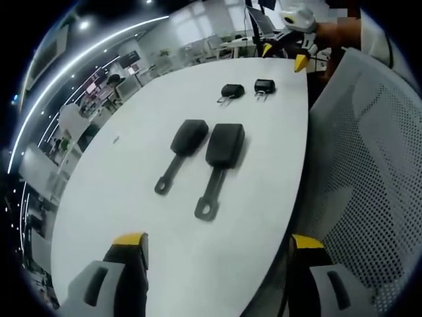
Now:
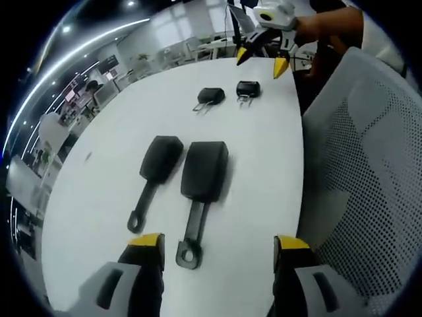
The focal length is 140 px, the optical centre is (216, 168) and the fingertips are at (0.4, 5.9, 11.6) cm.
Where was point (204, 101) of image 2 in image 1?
[226, 95]
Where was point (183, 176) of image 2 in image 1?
[208, 148]
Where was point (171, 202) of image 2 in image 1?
[195, 171]
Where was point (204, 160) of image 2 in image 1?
[225, 137]
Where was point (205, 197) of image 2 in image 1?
[224, 164]
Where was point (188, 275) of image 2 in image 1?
[204, 225]
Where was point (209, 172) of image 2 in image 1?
[229, 145]
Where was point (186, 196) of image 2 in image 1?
[209, 163]
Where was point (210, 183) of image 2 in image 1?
[229, 152]
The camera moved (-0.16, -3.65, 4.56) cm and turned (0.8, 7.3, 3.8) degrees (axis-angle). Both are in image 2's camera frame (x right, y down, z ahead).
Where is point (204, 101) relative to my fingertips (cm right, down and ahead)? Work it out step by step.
Match in image 1: (226, 95)
Lens distortion: small
Without the rotation = (226, 95) rotated by (-0.8, -7.3, -3.8) degrees = (203, 97)
Disparity in y = 97 - 101 = -4 px, too small to triangulate
Estimated depth ≈ 27.7 cm
Right of the camera ≈ -2.7 cm
Down from the camera ≈ -14.4 cm
From the fingertips = (right, down, depth) - fingertips = (-2.7, -14.4, 27.7) - (0.4, 5.9, 11.6) = (-3.1, -20.3, 16.1) cm
Is that point where the fingertips would close? no
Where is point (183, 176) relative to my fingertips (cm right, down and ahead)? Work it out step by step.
Match in image 1: (208, 148)
Lens distortion: small
Without the rotation = (208, 148) rotated by (-0.8, -7.3, -3.8) degrees = (189, 151)
Disparity in y = 151 - 176 = -25 px
Pixels from centre = 151 - 168 = -17 px
Depth = (focal length · move down - pixels from centre · move ahead) / disparity = (140 · (-3.65) - (-17) · 4.56) / (-25) = (-511 - (-77.52)) / (-25) = -433.48 / (-25) = 17.3 cm
Right of the camera = (x - centre x) · depth / focal length = (183 - 216) · 17.3 / 140 = -4.1 cm
Down from the camera = (y - centre y) · depth / focal length = (176 - 168) · 17.3 / 140 = 1.0 cm
From the fingertips = (right, down, depth) - fingertips = (-4.1, 1.0, 17.3) - (0.4, 5.9, 11.6) = (-4.5, -4.9, 5.7) cm
Is that point where the fingertips would close? no
